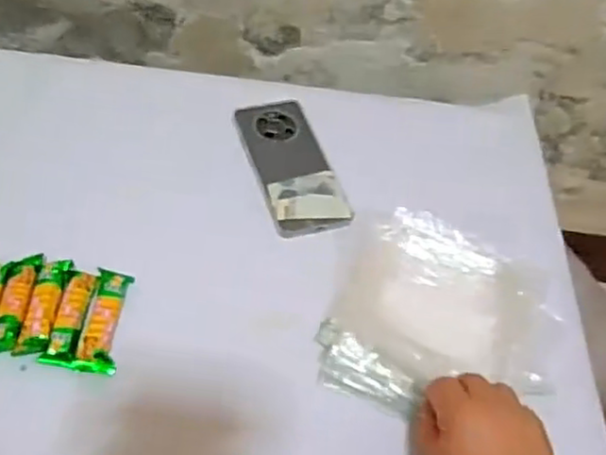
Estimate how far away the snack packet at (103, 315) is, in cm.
55.8
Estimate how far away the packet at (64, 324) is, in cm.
54.9
